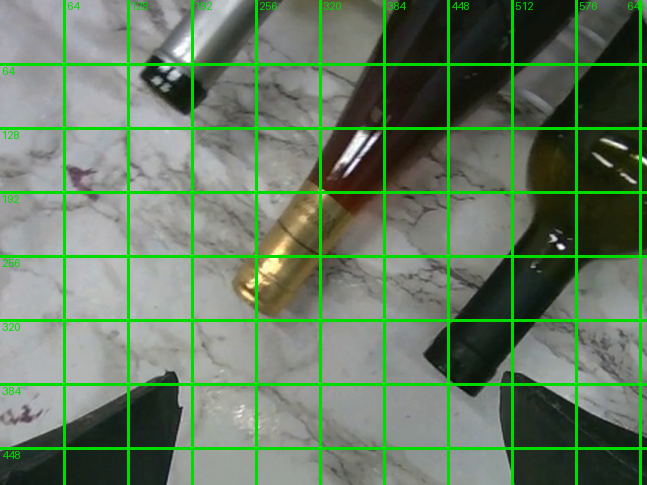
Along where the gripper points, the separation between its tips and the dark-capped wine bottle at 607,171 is 10 cm.
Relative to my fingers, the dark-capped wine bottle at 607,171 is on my right.
